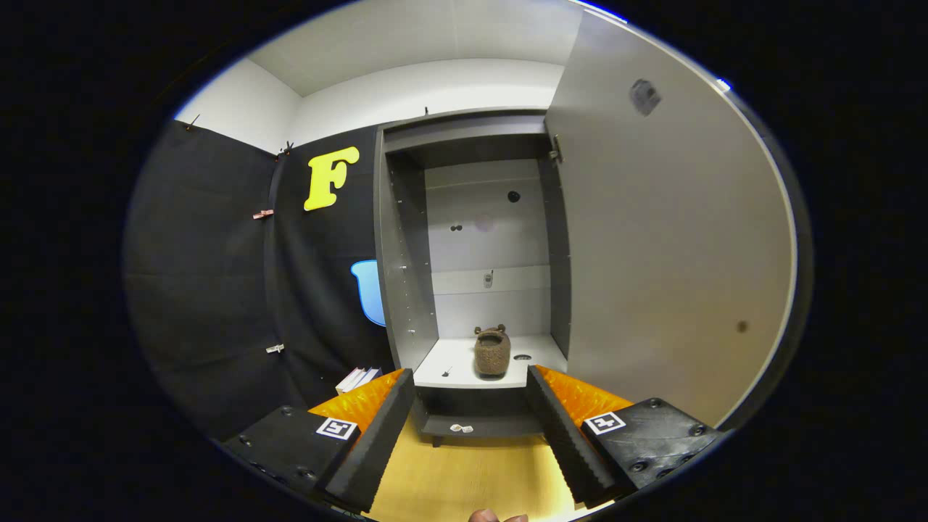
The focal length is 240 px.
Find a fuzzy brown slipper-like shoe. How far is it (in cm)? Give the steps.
Location: (492, 351)
Edge pixels: (474, 351), (510, 351)
Size in the image = 510 − 474 = 36 px
Physical size ≈ 7.0 cm
Depth = focal length × physical size / size in the image = 240 × 7.0 / 36 = 46.7 cm
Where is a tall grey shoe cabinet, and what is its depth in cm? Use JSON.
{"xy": [402, 275], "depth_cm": 47.3}
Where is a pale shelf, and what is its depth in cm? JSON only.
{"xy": [453, 359], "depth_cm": 52.0}
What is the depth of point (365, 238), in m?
0.780
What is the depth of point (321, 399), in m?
0.777
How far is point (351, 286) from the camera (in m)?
0.792
